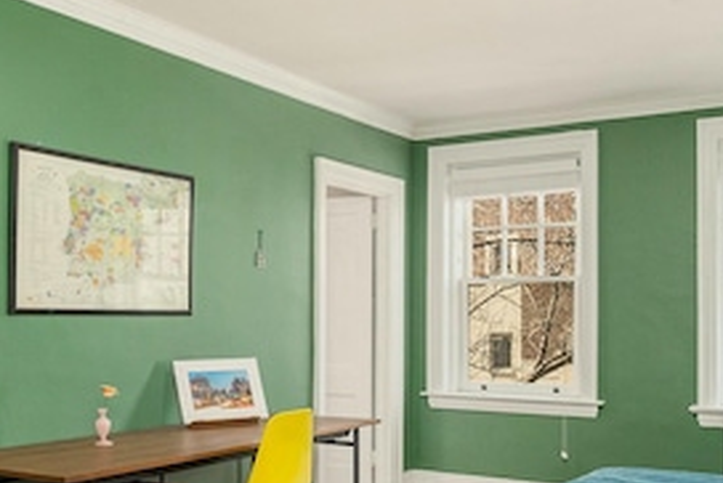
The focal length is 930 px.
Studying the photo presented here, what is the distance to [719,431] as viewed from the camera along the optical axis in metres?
5.10

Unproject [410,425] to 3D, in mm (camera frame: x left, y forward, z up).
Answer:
(-343, 6190, -1255)

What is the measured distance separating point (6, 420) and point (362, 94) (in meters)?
2.80

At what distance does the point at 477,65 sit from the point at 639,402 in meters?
2.21

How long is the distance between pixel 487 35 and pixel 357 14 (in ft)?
2.14

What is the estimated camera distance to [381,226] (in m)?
6.12

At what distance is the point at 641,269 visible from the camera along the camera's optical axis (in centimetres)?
545

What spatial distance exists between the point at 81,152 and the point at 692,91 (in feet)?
10.8

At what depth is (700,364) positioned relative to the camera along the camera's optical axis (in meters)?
5.18

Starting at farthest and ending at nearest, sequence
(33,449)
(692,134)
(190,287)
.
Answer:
(692,134), (190,287), (33,449)

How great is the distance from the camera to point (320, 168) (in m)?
5.43

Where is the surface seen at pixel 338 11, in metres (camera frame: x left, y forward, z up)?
(0.08, 4.14, 0.99)

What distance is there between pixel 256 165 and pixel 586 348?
2287mm

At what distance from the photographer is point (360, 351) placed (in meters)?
6.08

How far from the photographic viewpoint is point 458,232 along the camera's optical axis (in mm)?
6218

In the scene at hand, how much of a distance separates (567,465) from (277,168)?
2.54 metres

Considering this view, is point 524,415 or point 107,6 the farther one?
point 524,415

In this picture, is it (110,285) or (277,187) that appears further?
(277,187)

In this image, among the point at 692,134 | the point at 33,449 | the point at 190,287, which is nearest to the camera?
the point at 33,449

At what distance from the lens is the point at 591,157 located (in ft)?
18.6

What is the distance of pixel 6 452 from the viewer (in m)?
3.55

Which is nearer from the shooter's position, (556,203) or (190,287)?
(190,287)

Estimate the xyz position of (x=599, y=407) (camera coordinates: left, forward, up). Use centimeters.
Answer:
(-147, 552, -102)
